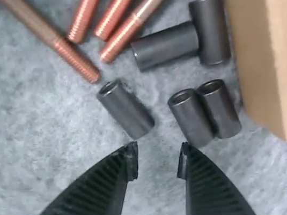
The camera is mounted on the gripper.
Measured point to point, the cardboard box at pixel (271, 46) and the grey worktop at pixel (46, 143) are 0.127 metres apart.
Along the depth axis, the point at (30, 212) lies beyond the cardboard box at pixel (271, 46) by 0.052 metres.
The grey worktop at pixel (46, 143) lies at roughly 0.143 metres from the camera.
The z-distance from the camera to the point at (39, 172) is 0.147 metres.
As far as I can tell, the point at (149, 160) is 0.157 metres from the camera.
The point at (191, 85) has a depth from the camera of 0.148 metres.
